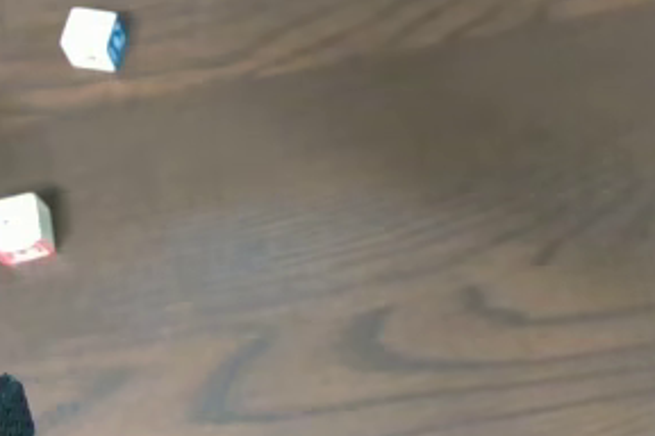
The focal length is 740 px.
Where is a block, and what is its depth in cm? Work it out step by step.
Pixel: (17, 214)
Edges: (12, 196), (25, 261)
Span in the image = √((25 − 12)² + (261 − 196)²) = 66 px
Real span ≈ 3.9 cm
Depth = focal length × real span ÷ span in the image = 740 × 3.9 ÷ 66 = 43.7 cm
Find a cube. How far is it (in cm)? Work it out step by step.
Pixel: (94, 37)
Edges: (61, 34), (126, 44)
Span in the image = √((126 − 61)² + (44 − 34)²) = 66 px
Real span ≈ 4.2 cm
Depth = focal length × real span ÷ span in the image = 740 × 4.2 ÷ 66 = 47.1 cm
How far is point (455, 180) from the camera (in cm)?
49.8
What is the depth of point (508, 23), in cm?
55.5
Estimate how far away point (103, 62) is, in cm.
50.7
